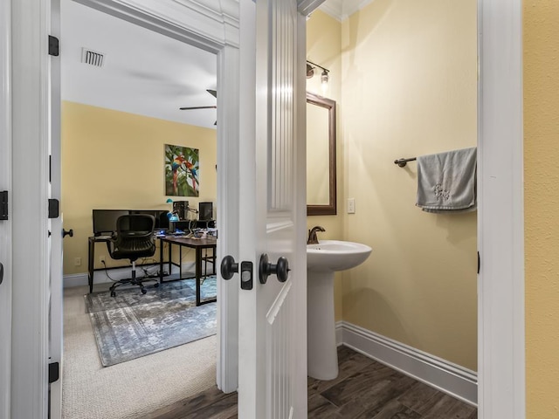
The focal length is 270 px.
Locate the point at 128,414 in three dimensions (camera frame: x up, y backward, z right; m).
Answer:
(-1.09, -1.43, -0.80)

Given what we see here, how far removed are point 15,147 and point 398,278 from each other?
2.12m

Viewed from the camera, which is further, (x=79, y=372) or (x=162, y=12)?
(x=79, y=372)

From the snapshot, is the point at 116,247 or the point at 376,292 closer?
the point at 376,292

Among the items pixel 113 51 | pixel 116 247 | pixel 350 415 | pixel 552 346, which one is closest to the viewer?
pixel 552 346

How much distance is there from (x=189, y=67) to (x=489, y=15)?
9.83 ft

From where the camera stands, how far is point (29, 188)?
1066 millimetres

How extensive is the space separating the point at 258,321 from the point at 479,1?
0.89 metres

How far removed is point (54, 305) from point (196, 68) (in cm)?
266

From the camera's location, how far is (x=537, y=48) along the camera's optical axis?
21.4 inches

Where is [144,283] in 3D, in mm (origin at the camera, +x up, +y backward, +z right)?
(-1106, -4031, -2022)

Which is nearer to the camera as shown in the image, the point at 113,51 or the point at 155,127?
the point at 113,51

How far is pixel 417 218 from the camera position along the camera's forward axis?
1.74m

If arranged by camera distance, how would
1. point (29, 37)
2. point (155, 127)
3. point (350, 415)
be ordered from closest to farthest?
1. point (29, 37)
2. point (350, 415)
3. point (155, 127)

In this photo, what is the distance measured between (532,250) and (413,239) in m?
1.27

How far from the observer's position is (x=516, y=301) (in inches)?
22.0

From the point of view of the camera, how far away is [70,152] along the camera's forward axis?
3729mm

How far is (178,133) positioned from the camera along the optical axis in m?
4.71

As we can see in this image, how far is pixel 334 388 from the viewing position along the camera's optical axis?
1.61 meters

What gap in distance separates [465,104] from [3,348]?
2.39 meters

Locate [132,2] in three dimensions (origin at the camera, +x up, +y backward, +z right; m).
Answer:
(1.02, -1.32, -0.72)

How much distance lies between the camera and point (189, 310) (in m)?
2.96

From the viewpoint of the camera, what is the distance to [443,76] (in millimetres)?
1605
